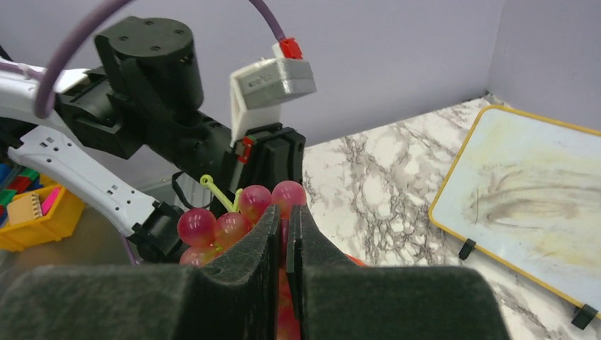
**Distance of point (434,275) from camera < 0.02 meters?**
Nope

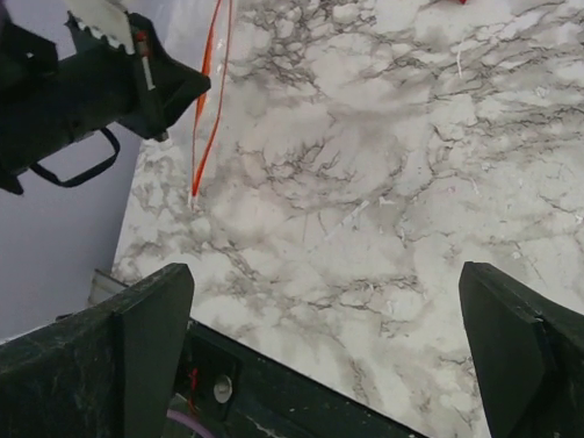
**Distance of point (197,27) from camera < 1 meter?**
Yep

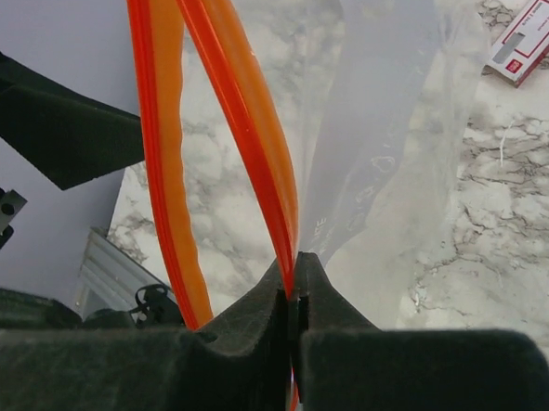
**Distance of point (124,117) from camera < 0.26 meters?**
Yep

